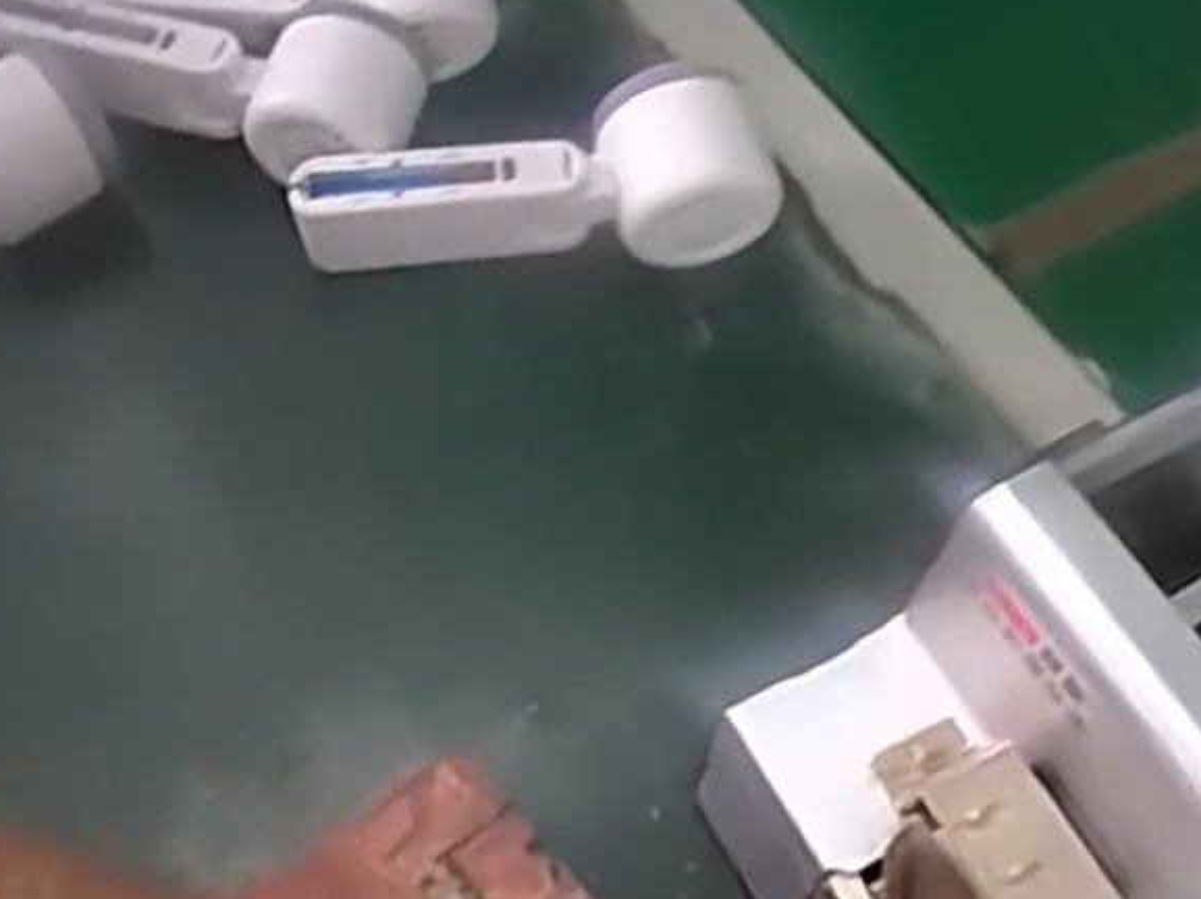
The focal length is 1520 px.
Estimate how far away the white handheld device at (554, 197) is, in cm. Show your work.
Endpoints: (312, 265), (767, 145)
True size ≈ 17.2 cm
Size in the image = √((767 - 312)² + (265 - 145)²) = 471 px
Distance from the camera = focal length × true size / size in the image = 1520 × 17.2 / 471 = 55.5 cm
